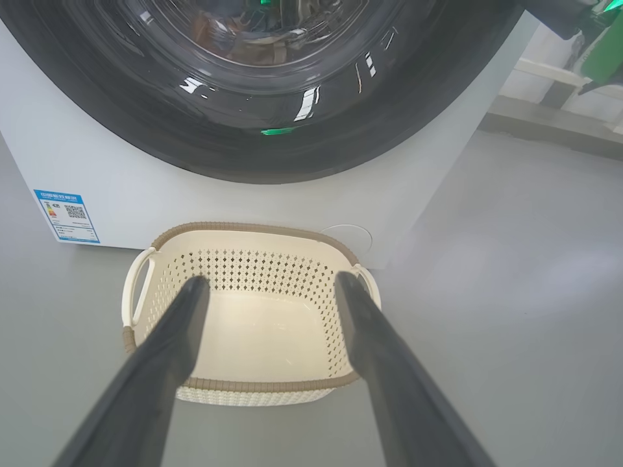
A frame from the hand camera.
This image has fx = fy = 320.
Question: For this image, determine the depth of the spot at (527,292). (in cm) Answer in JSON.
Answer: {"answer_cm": 67.9}

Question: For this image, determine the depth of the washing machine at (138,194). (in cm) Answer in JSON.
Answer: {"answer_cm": 41.7}

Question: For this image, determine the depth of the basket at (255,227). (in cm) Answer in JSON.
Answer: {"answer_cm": 44.8}

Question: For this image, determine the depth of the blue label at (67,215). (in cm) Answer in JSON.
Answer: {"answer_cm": 43.6}

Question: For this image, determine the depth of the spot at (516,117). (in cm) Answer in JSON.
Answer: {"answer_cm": 127.3}

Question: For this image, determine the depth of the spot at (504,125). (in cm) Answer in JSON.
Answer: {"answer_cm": 128.1}

